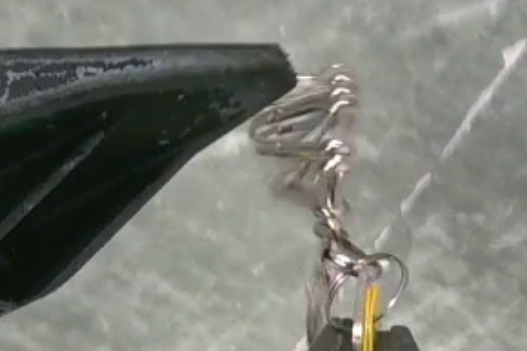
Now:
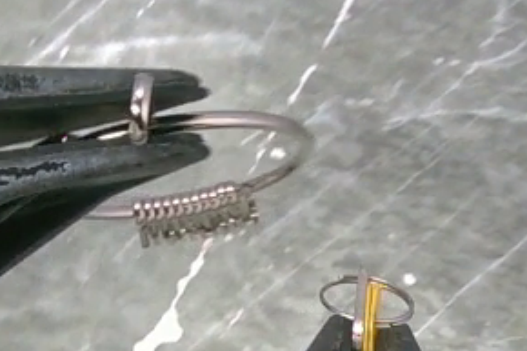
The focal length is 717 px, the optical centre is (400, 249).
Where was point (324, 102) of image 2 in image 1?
[435, 214]
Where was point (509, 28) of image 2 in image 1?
out of view
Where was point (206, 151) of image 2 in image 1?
moved
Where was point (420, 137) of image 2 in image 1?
out of view
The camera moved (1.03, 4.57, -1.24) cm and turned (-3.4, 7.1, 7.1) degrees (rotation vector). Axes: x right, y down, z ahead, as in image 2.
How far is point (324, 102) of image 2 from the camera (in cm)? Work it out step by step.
In image 1: (435, 214)
Lens distortion: small
Corrected for the turn = (435, 214) rotated by (3.4, -7.1, -7.1) degrees = (339, 173)
Parallax in y = 173 - 102 = 71 px
Pixels from centre = 173 - 249 = -76 px
Depth = (focal length · move down - pixels from centre · move ahead) / parallax = (717 · 4.57 - (-76) · (-1.24)) / 71 = (3276.69 - 94.24) / 71 = 3182.45 / 71 = 44.8 cm
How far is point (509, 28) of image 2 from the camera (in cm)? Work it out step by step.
In image 1: out of view, so can't triangulate
Depth ≈ 47.7 cm
